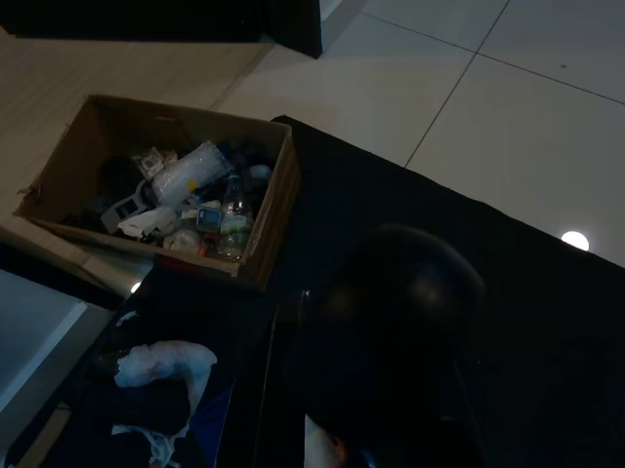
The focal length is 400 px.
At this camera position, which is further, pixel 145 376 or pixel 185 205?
pixel 185 205

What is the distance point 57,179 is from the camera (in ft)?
2.23

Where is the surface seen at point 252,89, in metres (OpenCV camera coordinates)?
(-0.130, -0.321, 0.888)

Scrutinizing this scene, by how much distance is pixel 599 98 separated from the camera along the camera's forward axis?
2.545 ft

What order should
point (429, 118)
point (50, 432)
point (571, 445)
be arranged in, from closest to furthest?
1. point (571, 445)
2. point (50, 432)
3. point (429, 118)

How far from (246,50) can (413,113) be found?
43.2 cm

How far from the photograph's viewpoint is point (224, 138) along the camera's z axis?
2.333ft

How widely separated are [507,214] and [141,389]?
0.67 meters

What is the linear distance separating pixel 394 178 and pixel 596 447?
0.51 metres

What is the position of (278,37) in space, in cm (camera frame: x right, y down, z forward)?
(-7.3, -45.7, 92.5)

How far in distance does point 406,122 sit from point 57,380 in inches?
31.32

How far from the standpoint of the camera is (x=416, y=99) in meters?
0.83

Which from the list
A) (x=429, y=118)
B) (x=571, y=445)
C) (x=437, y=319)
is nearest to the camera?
(x=437, y=319)

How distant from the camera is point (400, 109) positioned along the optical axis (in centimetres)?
82.1

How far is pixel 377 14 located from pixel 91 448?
1.05m

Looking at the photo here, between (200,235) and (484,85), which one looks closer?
(200,235)

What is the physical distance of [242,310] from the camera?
673 millimetres

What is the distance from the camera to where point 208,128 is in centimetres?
70.0

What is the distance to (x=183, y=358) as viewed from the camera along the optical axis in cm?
59.6

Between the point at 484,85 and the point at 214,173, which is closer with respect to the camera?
the point at 214,173

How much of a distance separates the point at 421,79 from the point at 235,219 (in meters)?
0.52

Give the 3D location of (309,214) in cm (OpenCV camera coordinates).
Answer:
(-0.2, -3.1, 73.2)

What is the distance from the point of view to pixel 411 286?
0.07 meters
